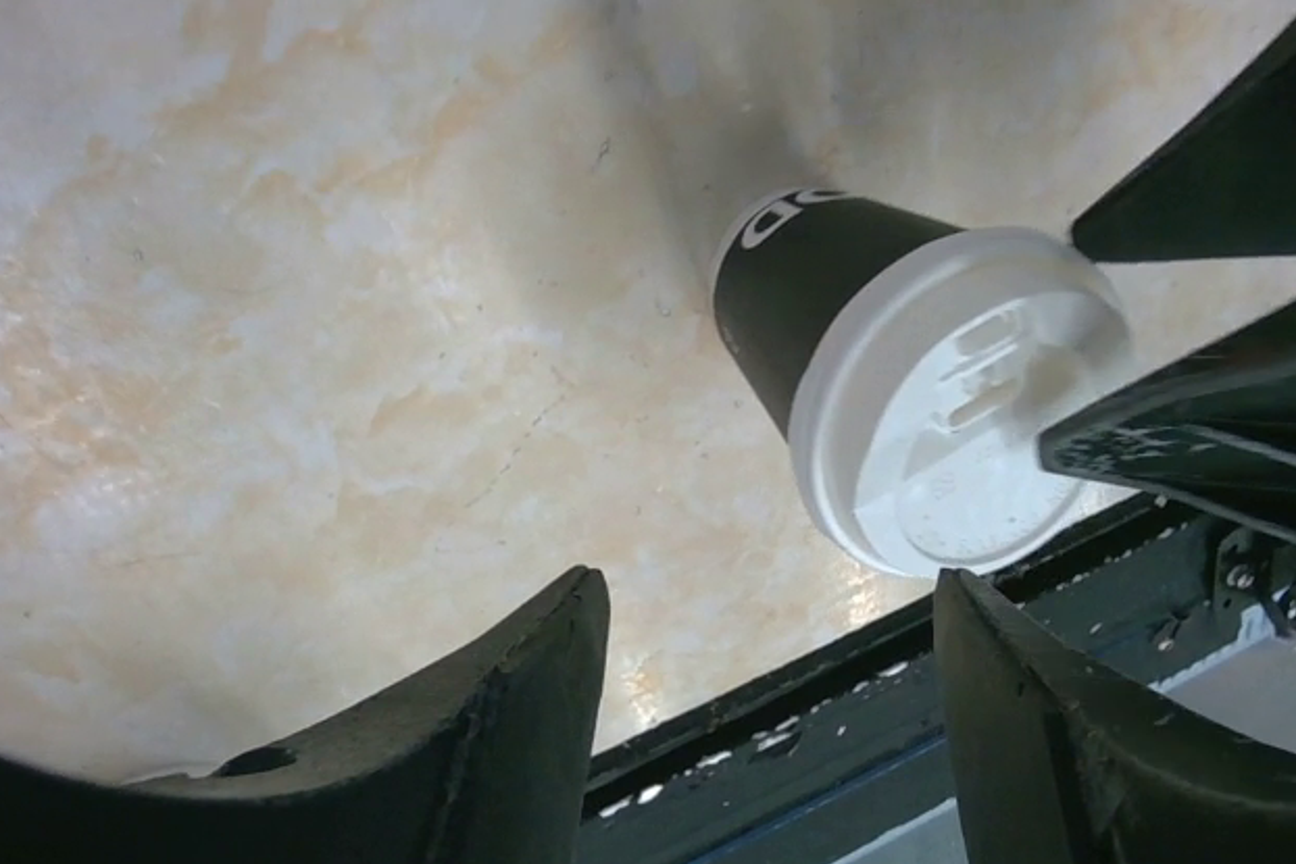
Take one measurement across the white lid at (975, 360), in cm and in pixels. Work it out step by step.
Real size: about 8.4 cm
Edge pixels: (880, 570), (1035, 231)
Size in pixels = sqrt((1035 - 880)^2 + (570 - 231)^2) = 373 px
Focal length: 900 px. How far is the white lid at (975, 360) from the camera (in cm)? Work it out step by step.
Depth = focal length * real size / size in pixels = 900 * 8.4 / 373 = 20.3 cm
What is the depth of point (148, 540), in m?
0.262
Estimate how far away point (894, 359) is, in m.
0.189
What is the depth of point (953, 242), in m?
0.195
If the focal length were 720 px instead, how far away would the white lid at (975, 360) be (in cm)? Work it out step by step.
Depth = focal length * real size / size in pixels = 720 * 8.4 / 373 = 16.2 cm
